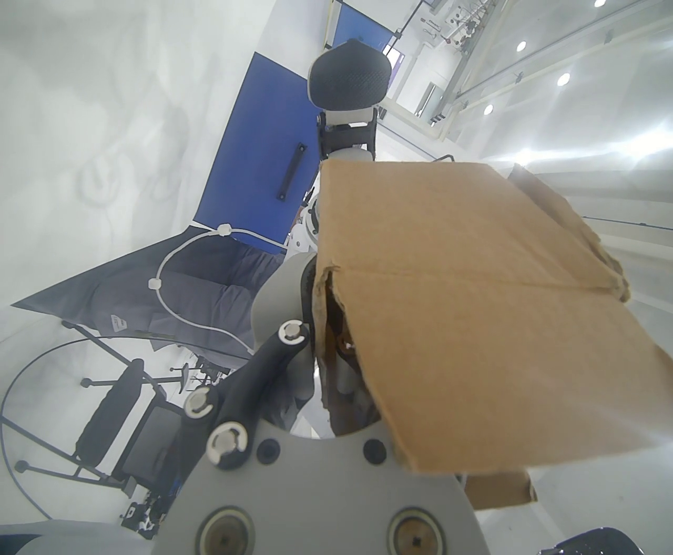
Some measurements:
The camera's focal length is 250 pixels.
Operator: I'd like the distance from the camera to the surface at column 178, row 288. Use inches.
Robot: 25.5 in
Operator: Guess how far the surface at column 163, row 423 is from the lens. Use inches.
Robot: 55.9 in
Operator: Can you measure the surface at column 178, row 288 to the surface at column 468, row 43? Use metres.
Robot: 7.909 m
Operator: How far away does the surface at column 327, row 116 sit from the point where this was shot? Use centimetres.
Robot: 18.9 cm
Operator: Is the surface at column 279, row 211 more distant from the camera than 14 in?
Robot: Yes
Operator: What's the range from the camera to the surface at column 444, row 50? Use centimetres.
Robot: 575.2 cm
